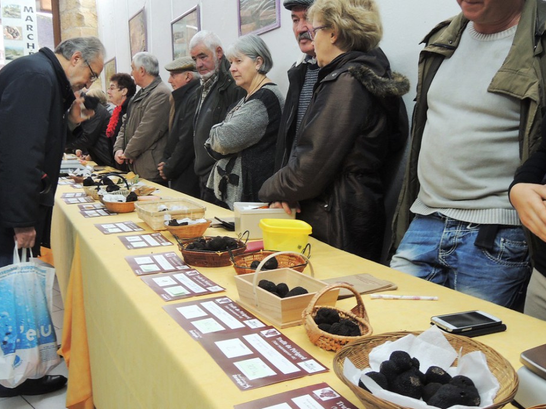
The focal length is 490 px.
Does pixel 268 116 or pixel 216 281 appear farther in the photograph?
pixel 268 116

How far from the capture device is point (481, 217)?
4.99 ft

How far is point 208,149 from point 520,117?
175 cm

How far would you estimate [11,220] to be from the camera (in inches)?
74.7

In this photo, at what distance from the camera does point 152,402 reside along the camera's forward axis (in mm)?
1114

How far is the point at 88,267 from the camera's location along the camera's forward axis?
6.06 feet

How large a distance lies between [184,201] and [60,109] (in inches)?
29.4

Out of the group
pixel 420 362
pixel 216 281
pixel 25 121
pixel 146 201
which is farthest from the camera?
pixel 146 201

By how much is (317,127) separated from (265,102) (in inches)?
35.3

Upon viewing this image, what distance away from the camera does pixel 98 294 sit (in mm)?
1673

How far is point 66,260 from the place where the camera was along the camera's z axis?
2557 mm

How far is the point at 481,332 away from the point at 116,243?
1.32 metres

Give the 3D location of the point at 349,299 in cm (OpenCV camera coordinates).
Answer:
(20, 26, 133)

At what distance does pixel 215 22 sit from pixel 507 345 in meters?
3.79

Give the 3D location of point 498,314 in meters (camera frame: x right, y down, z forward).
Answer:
(0.55, 0.27, 1.23)

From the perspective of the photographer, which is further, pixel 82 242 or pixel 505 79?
pixel 82 242

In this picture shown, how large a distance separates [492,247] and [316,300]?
71 centimetres

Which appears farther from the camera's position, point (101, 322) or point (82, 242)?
point (82, 242)

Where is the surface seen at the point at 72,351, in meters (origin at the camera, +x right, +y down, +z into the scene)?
(-0.82, 0.60, 1.94)

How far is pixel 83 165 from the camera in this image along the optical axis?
480cm

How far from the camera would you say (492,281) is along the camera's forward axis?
151cm

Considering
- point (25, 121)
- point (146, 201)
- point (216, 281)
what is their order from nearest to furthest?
point (216, 281) < point (25, 121) < point (146, 201)

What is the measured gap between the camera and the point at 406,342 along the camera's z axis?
877mm
